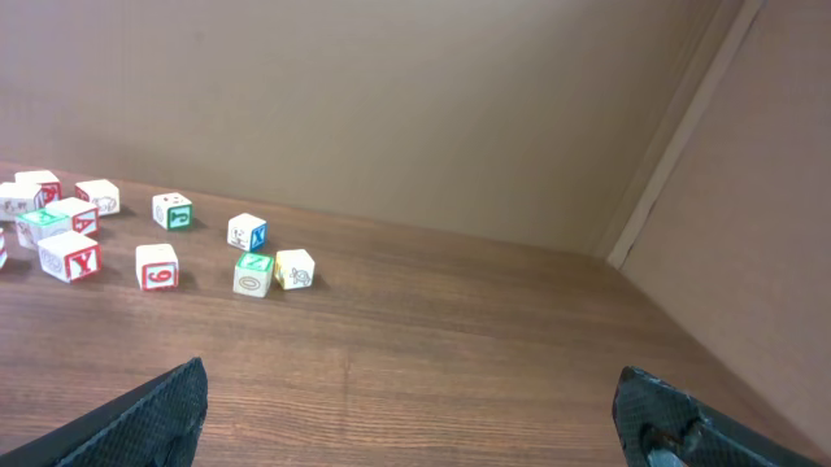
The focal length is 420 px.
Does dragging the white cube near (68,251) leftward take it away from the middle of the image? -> Yes.
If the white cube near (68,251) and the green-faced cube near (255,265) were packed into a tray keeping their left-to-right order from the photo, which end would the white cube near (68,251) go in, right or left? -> Left.
